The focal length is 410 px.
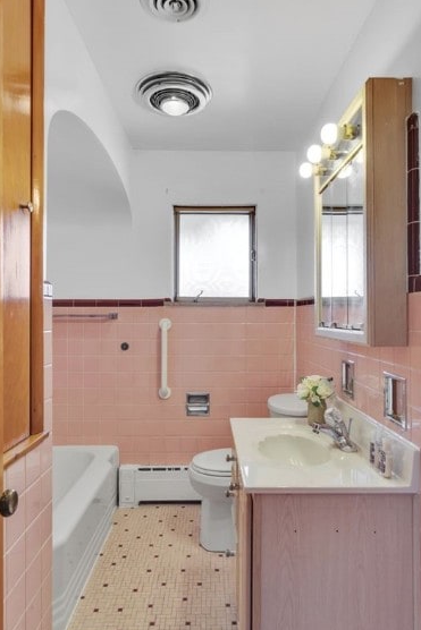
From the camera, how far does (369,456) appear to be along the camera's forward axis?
4.63 ft

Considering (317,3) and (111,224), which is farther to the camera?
(111,224)

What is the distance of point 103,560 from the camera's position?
2.14m

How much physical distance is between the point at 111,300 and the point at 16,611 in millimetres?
1955

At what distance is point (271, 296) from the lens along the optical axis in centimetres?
283

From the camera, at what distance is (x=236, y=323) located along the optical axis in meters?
2.82

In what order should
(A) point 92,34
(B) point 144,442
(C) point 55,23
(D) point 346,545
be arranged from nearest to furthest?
(D) point 346,545, (C) point 55,23, (A) point 92,34, (B) point 144,442

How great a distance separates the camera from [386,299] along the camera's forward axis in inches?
48.6

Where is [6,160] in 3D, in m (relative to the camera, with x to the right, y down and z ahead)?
(-0.54, -0.41, 1.08)

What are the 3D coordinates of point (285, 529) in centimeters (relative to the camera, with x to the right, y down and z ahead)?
(21, 61, 116)

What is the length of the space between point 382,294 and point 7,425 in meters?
1.14

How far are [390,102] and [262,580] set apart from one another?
144 cm

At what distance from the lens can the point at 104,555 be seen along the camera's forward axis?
218cm

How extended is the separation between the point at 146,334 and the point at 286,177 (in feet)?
4.77

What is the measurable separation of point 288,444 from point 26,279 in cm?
121

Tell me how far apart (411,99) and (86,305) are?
2246 millimetres

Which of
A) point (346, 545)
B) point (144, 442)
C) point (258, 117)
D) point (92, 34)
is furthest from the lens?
point (144, 442)

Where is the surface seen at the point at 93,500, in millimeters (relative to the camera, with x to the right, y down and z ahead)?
(-608, 965, 2128)

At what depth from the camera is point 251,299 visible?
2.87 meters

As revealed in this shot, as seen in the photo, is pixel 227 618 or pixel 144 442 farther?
pixel 144 442

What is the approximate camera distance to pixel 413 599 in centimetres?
116

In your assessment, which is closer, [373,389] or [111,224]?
[373,389]

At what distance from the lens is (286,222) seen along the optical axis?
9.26 ft
